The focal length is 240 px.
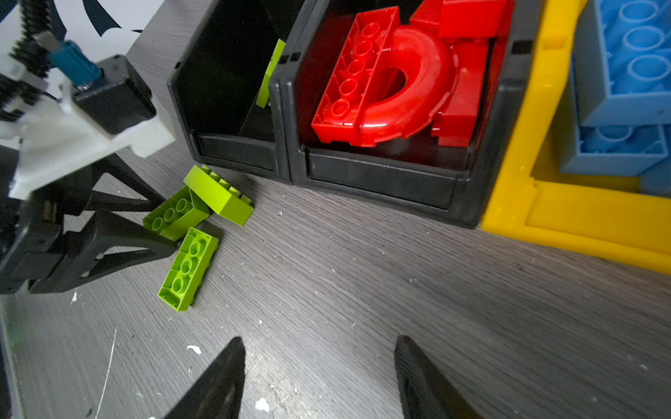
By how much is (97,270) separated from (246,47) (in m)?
0.233

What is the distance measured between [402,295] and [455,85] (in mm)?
128

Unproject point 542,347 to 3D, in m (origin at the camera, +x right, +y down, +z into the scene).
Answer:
(0.106, 0.067, 0.129)

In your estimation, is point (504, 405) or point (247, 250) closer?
point (504, 405)

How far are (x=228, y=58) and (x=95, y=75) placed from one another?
0.424ft

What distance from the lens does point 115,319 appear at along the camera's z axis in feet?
0.761

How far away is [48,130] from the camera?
0.120 m

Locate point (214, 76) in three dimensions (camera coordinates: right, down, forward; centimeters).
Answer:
(-11.4, -11.7, 21.9)

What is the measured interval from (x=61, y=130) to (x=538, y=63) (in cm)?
22.8

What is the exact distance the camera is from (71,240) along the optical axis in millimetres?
152

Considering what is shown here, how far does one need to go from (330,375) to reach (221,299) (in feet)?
0.353

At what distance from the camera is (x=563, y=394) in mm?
121

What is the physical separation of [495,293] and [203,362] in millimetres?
214

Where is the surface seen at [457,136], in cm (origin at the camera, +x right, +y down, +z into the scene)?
(8.0, -4.5, 16.4)

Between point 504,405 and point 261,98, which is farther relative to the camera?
point 261,98

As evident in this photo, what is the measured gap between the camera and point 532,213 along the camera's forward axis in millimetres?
114

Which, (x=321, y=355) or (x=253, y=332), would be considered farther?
(x=253, y=332)

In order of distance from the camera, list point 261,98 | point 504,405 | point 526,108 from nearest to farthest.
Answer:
point 526,108
point 504,405
point 261,98

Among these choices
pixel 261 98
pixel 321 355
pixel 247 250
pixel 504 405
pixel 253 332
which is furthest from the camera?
pixel 261 98

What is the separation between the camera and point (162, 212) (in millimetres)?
234

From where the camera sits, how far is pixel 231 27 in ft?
0.737

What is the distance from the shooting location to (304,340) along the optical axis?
16.7cm

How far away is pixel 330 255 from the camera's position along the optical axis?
0.595 feet
